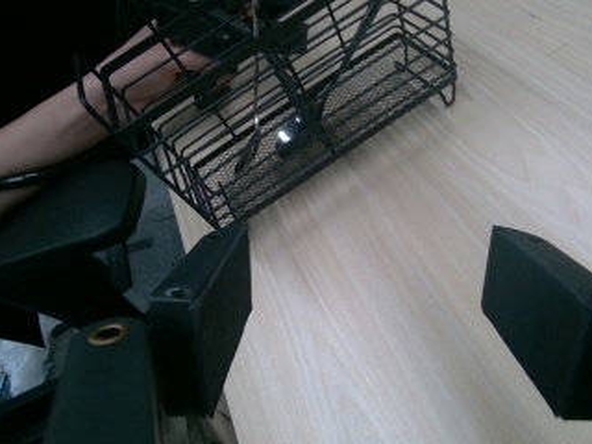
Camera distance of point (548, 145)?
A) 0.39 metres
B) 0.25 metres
B) 0.25 metres

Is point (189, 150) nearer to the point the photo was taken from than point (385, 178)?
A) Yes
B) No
B) No

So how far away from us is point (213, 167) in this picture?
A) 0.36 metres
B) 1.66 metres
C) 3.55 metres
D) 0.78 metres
A) 0.36 metres

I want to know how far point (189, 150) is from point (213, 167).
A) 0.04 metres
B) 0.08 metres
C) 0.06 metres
C) 0.06 metres

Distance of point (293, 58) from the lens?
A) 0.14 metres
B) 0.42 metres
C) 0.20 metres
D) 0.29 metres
B) 0.42 metres

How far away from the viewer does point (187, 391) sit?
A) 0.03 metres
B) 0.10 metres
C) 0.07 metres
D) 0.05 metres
C) 0.07 metres

